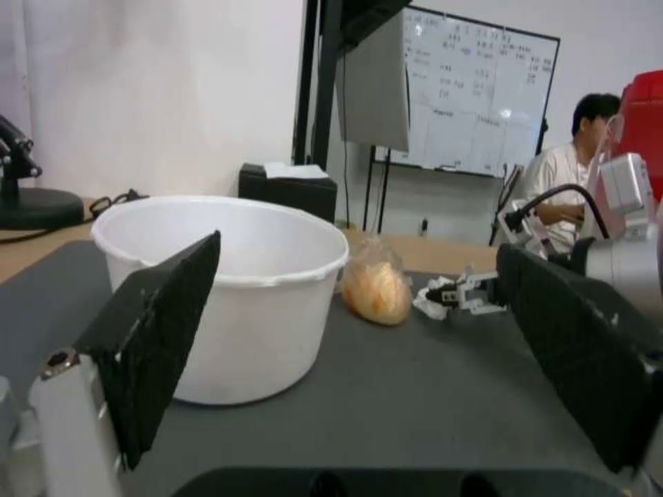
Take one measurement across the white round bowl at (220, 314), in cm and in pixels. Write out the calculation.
Real size ≈ 21.9 cm
Edge pixels: (220, 197), (220, 405)
Size in pixels = 405 − 197 = 208 px
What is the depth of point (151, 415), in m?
0.084
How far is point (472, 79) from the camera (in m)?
2.831
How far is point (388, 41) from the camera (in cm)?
165.8
